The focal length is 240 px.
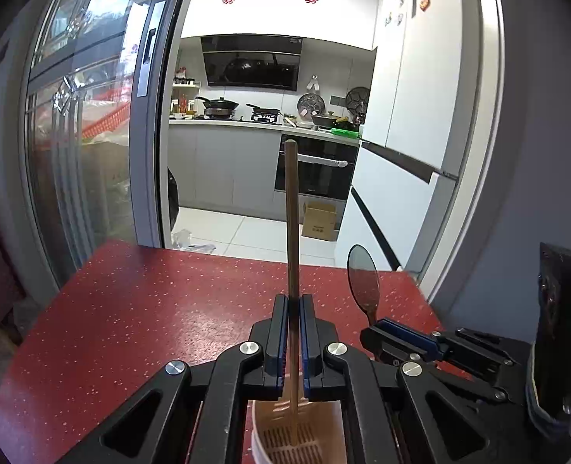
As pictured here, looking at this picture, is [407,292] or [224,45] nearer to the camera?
[407,292]

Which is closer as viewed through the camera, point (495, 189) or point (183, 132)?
point (495, 189)

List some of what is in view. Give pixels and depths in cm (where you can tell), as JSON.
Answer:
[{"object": "glass sliding door", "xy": [98, 149]}, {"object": "red speckled table", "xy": [156, 316], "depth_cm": 32.8}, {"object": "white fridge", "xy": [408, 149], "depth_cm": 64.1}, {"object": "beige slotted utensil holder", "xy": [300, 444]}, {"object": "cardboard box", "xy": [319, 221], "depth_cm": 178.6}]

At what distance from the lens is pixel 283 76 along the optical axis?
1.929m

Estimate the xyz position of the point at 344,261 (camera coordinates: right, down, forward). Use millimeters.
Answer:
(328, 164, 1290)

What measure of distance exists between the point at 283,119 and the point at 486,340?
2074 millimetres

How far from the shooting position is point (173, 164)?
1.888 m

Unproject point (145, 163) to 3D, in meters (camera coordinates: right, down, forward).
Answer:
(-0.289, -0.144, 0.421)

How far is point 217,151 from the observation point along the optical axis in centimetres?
181.9

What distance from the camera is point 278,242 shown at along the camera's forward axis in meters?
1.731

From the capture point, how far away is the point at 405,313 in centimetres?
40.7

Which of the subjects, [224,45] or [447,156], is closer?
[447,156]

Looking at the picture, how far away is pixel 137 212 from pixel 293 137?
148.8cm

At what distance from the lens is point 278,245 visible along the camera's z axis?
169.5cm

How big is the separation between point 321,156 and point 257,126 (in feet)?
1.785

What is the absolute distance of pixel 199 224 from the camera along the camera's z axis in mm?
1823

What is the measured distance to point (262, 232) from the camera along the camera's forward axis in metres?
1.836

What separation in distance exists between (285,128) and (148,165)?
1444mm
